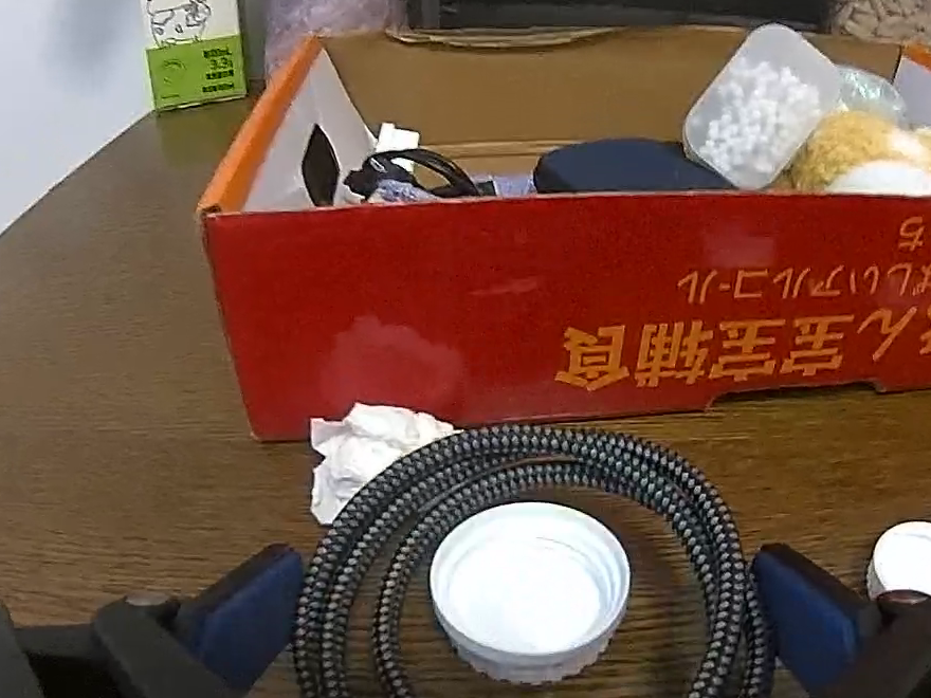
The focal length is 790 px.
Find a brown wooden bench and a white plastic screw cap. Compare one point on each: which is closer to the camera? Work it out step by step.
Brown wooden bench: at (40, 458), depth ≈ 20.9 cm
White plastic screw cap: at (529, 590), depth ≈ 15.1 cm
Compare the depths: 15.1 < 20.9
Answer: white plastic screw cap
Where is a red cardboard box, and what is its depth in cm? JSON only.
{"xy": [643, 310], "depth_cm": 20.2}
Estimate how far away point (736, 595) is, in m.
0.133
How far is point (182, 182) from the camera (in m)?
0.394
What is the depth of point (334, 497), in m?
0.182
